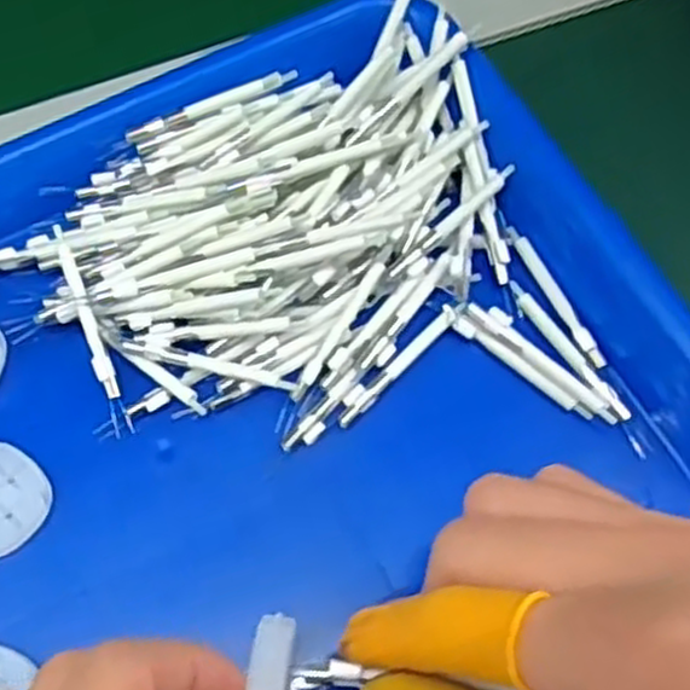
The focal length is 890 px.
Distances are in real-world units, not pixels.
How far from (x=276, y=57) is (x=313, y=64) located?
0.014 m

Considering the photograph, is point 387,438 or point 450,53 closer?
point 387,438

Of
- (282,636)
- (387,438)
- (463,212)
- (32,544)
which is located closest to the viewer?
(282,636)

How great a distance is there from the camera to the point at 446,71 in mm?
340

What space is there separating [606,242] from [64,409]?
7.46 inches

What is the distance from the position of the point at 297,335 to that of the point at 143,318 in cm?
5.2

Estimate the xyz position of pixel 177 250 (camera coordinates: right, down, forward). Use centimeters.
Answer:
(-5.7, -3.1, 29.7)

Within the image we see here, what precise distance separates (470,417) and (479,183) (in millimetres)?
85

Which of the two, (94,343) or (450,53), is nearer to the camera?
(94,343)

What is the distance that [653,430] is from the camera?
12.10 inches

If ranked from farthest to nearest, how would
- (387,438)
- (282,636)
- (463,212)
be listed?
(463,212), (387,438), (282,636)

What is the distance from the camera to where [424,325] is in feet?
1.031

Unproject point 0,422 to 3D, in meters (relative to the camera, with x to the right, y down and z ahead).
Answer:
(-0.115, 0.025, 0.283)

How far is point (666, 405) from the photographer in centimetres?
30.6

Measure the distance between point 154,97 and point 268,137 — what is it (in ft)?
0.162

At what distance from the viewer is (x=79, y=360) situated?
299mm

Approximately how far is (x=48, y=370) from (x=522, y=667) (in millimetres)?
189

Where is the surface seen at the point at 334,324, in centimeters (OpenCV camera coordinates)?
(-0.5, -0.6, 30.4)

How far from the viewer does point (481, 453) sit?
0.302m

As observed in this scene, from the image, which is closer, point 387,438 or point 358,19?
point 387,438

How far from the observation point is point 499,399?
310 millimetres

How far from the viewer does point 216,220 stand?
299 mm

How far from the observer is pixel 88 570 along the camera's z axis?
0.890ft
